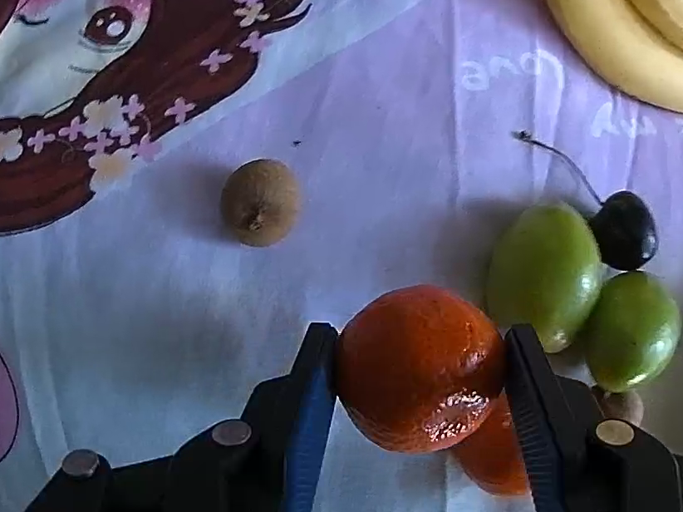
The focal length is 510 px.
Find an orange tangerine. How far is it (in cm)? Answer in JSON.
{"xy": [410, 352], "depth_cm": 10.5}
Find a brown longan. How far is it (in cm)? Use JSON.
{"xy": [260, 202], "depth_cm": 14.5}
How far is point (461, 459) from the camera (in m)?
0.15
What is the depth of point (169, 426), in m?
0.13
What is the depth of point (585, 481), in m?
0.07
